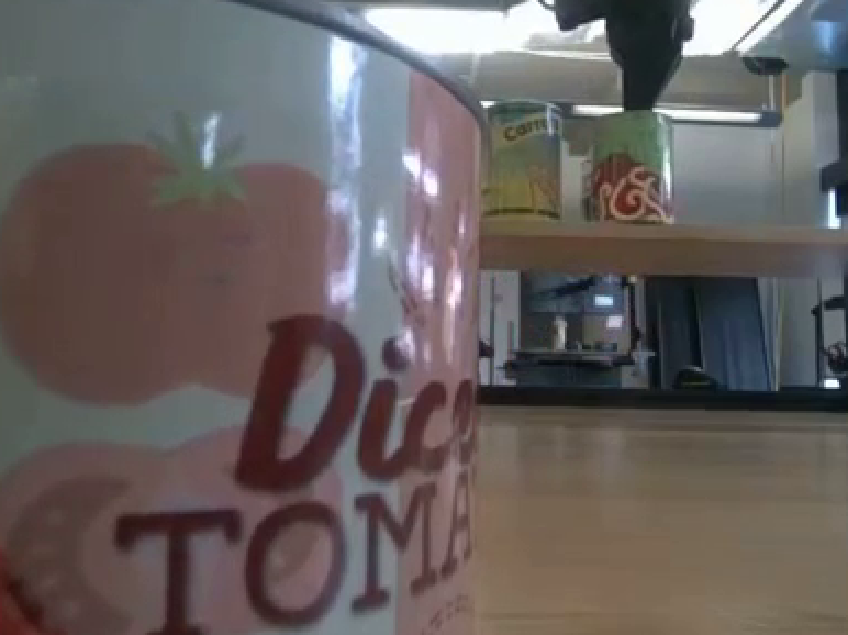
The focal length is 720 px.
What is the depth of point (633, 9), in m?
0.547
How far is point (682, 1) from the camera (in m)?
0.489
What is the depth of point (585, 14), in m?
0.605
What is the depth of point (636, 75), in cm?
57.1
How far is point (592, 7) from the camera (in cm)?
59.3
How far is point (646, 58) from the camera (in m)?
0.566
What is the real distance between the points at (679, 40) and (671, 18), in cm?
1.8
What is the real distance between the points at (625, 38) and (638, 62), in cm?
2.5
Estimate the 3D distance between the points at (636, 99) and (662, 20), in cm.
6.1
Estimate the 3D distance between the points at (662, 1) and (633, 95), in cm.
9.3
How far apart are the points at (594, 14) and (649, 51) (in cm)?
7.2
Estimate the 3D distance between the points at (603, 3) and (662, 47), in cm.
7.6
